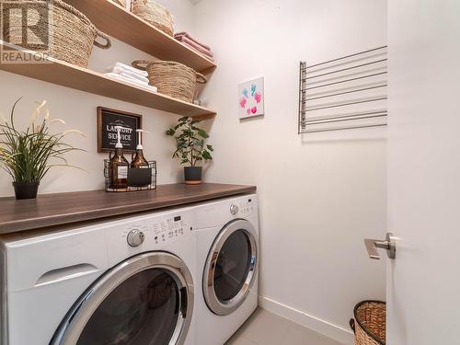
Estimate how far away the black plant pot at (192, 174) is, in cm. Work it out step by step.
Edges: (183, 175), (202, 175)
True size ~ 15.2 cm
Size in pixels = 202 - 183 = 19 px
Focal length ~ 200 px
Depth = focal length * true size / size in pixels = 200 * 15.2 / 19 = 160.0 cm
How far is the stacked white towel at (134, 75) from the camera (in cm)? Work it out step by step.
Edges: (104, 73), (157, 90)
True size ~ 32.4 cm
Size in pixels = sqrt((157 - 104)**2 + (90 - 73)**2) = 56 px
Depth = focal length * true size / size in pixels = 200 * 32.4 / 56 = 115.7 cm
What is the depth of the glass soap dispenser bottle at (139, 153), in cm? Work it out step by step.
Edges: (139, 128), (139, 168)
True size ~ 25.7 cm
Size in pixels = 168 - 128 = 40 px
Depth = focal length * true size / size in pixels = 200 * 25.7 / 40 = 128.5 cm
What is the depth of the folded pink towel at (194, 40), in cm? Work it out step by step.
Edges: (173, 35), (210, 48)
True size ~ 29.7 cm
Size in pixels = sqrt((210 - 173)**2 + (48 - 35)**2) = 39 px
Depth = focal length * true size / size in pixels = 200 * 29.7 / 39 = 152.3 cm
